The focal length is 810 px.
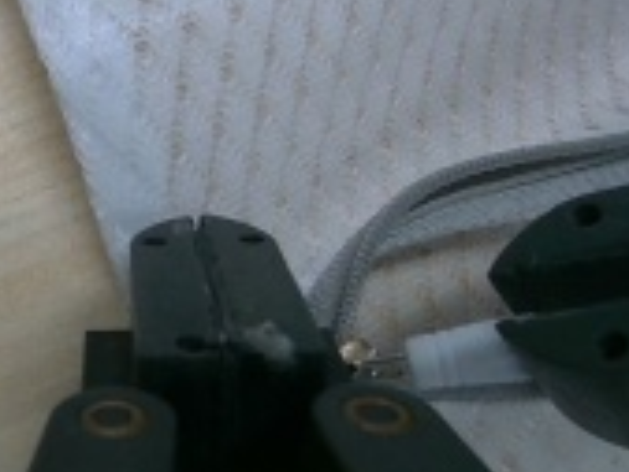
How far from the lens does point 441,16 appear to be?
13.6 cm

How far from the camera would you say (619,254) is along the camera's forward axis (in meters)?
0.11

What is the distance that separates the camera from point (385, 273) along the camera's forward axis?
124 mm

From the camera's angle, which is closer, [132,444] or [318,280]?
[132,444]

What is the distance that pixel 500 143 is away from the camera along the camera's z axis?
0.14m

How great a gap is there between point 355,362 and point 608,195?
3.8cm

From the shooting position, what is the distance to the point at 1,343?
0.10 m

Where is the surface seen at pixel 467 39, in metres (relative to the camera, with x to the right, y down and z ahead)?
(0.023, -0.032, 0.138)

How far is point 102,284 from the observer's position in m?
0.11

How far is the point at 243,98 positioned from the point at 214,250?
36 mm

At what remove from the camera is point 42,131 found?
4.32 inches

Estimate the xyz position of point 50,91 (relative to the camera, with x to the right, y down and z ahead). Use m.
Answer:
(-0.038, -0.021, 0.111)

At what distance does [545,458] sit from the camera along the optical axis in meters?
0.12

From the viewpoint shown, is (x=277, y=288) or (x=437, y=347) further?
(x=437, y=347)

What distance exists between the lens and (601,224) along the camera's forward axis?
0.11 meters

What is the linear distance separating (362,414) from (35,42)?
69mm

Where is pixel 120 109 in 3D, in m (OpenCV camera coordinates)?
(-0.027, -0.018, 0.109)

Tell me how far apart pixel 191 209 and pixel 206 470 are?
0.04 metres

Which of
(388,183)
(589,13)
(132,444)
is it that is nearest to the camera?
(132,444)

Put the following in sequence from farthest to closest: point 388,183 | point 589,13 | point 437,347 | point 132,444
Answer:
point 589,13 > point 388,183 > point 437,347 > point 132,444

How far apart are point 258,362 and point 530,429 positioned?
60mm

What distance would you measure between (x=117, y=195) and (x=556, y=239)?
0.06 m

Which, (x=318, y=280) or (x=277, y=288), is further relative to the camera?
(x=318, y=280)
